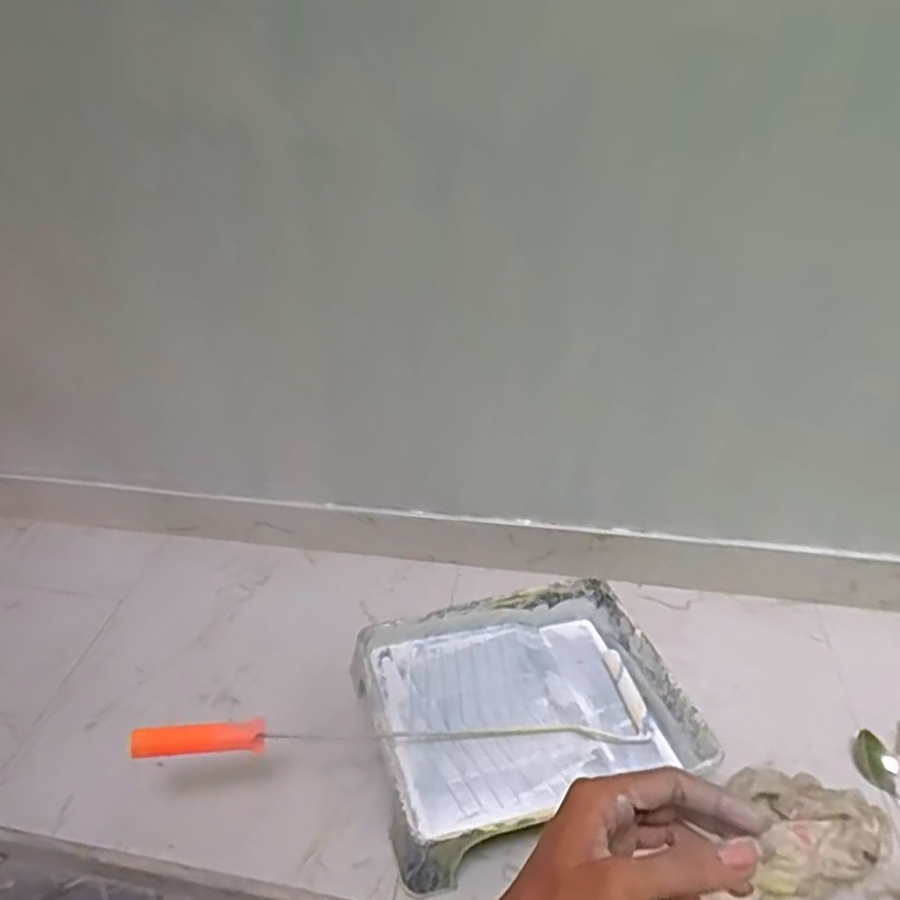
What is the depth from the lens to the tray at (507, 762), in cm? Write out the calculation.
Opposite edges: (401, 883), (717, 738)
Physical span across the view ≈ 41.5 cm
Apparent span = sqrt((717 - 401)^2 + (883 - 738)^2) = 348 px
Focal length ≈ 670 px
Depth = focal length * physical span / apparent span = 670 * 41.5 / 348 = 79.9 cm
